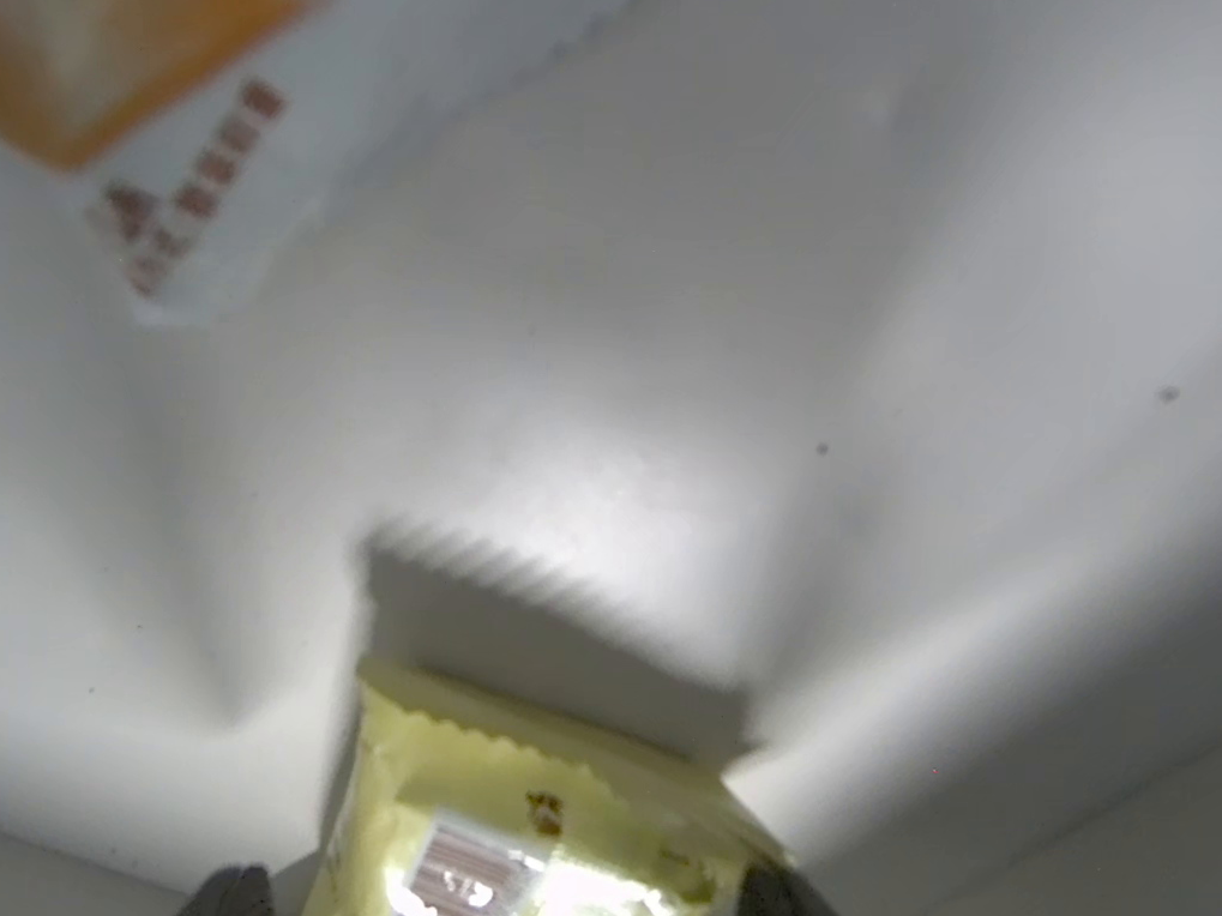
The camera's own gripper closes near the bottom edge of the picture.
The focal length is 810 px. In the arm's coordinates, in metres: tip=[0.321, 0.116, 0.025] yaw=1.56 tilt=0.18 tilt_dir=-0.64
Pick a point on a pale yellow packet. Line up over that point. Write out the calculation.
Pale yellow packet: at (534, 853)
Going straight down, the gripper lands at: (517, 898)
Offset right in the picture: about 0.002 m
Offset up in the picture: about 0.009 m
Picture right, in the arm's axes = (cos(yaw), sin(yaw)) = (cos(1.56), sin(1.56)) = (0.011, 1.000)
Picture up, in the arm's axes = (-sin(yaw), cos(yaw)) = (-1.000, 0.011)
Move = offset right * picture right + offset up * picture up = 0.002 * (0.011, 1.000) + 0.009 * (-1.000, 0.011) = (-0.009, 0.002) m
Goal = tip + move = (0.321, 0.116) + (-0.009, 0.002) = (0.312, 0.118) m
Distance to move = sqrt((-0.009)^2 + 0.002^2) = 0.009 m
Lined up already (within 0.02 m)? 0.009 < 0.02, so yes
